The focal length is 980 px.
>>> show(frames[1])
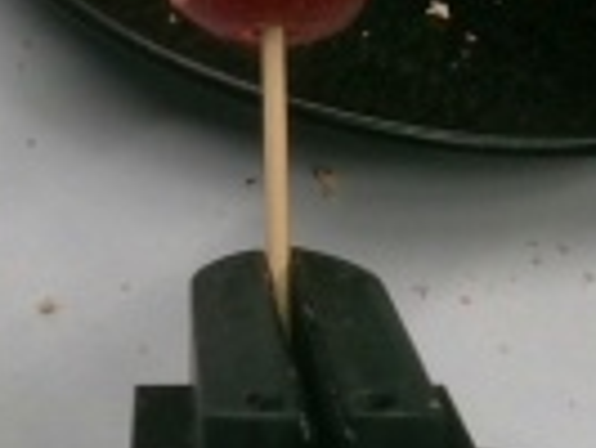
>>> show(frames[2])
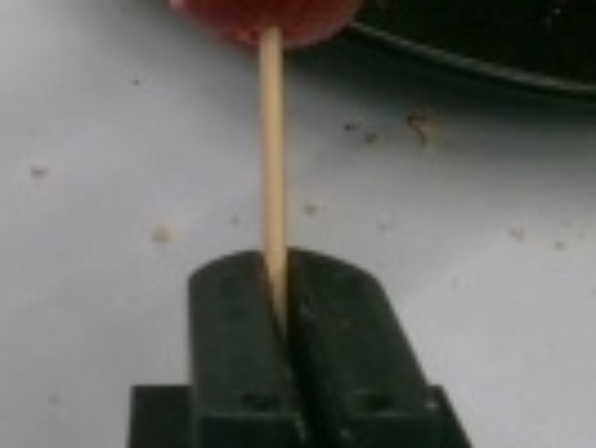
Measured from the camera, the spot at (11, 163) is 162mm away.
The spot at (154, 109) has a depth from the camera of 176mm.
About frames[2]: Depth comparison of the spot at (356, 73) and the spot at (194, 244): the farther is the spot at (356, 73).
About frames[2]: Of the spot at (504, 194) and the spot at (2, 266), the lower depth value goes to the spot at (2, 266).
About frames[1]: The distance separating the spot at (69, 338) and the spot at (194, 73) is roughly 47mm.
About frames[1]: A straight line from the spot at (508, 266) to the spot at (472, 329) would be 16mm long.
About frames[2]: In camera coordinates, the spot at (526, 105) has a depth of 198mm.
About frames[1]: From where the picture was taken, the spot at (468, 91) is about 175mm away.
